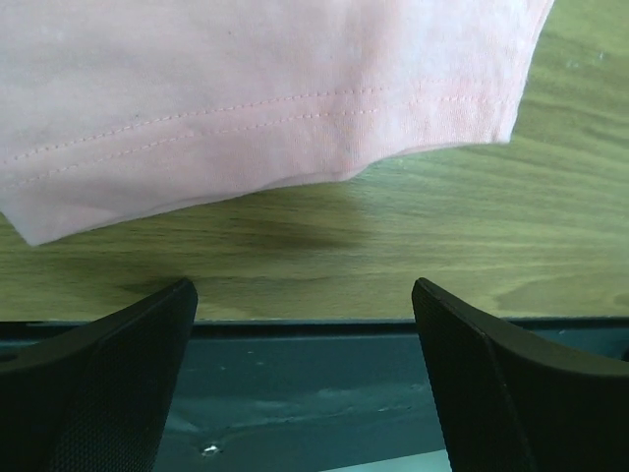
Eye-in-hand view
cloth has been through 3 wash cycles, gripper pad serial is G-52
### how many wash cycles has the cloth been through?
3 wash cycles

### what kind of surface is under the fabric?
It's a flat brownish surface with wood grain.

### Distance, the spot at pixel 314,394 to pixel 612,57? In cm, please. Leave out the unit.
20.6

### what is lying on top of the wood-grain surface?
A piece of stitched fabric is lying on it.

### Give me the range from the camera to pixel 27,421. In cm, please. Leave out the unit.
6.6

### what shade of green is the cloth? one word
Pink

